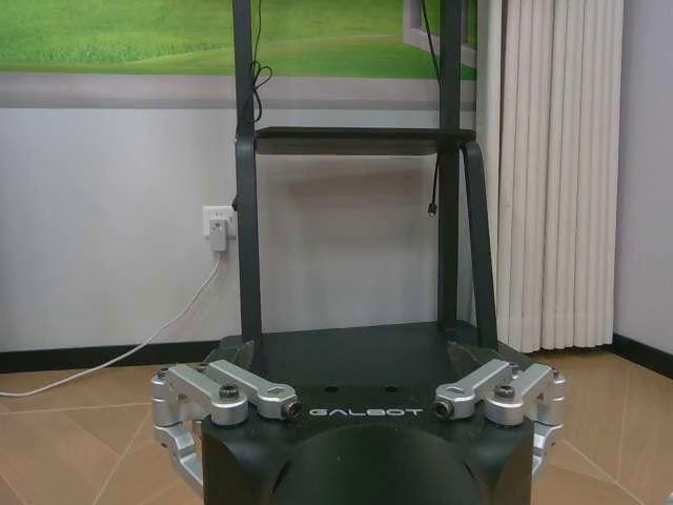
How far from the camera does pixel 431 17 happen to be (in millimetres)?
1123

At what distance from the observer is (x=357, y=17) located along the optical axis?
1.098 metres

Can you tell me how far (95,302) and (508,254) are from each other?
1.105 m

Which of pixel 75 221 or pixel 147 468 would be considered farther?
pixel 75 221

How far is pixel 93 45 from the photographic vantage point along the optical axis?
1023 millimetres

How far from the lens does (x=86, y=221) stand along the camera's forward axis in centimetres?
107.4

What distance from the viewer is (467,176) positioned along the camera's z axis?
0.943m

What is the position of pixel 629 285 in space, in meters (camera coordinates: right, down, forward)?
(0.806, 0.083, 1.104)

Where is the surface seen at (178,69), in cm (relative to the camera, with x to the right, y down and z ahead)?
(-39.4, -47.7, 105.6)

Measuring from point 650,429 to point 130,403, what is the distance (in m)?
1.072

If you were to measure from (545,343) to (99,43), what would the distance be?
1.399 m

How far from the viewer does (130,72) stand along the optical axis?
1.042 meters

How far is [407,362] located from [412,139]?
0.484 metres

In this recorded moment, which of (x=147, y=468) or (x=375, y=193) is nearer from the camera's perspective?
(x=147, y=468)

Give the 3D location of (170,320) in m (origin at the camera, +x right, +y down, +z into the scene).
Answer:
(-0.441, 0.180, 1.131)

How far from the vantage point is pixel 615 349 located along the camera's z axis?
1.150 meters

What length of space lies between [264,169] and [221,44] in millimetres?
336

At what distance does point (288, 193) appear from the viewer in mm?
1131

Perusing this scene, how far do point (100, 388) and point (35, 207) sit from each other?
494 millimetres

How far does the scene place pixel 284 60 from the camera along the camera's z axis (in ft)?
3.568
